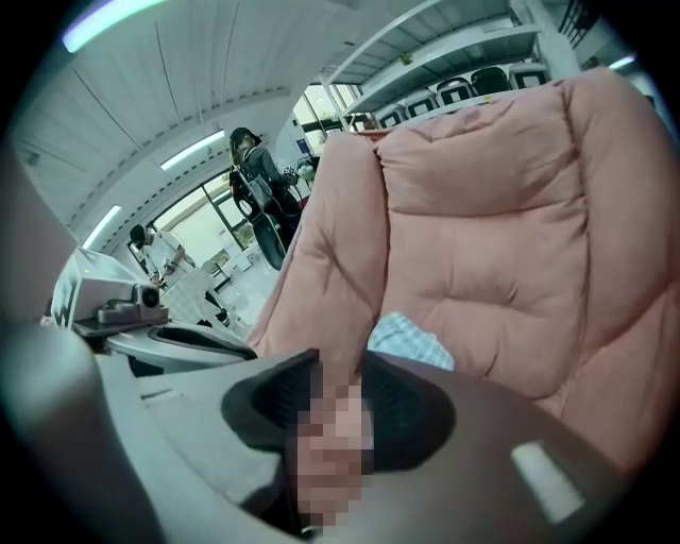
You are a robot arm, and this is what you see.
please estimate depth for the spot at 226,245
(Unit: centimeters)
346.2 centimeters
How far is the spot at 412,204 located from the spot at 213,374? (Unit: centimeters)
33.5 centimeters
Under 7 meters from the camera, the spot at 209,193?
yes
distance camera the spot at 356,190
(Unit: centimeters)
30.3 centimeters
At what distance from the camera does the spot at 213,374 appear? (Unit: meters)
0.047 meters
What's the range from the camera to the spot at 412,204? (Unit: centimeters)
27.1 centimeters
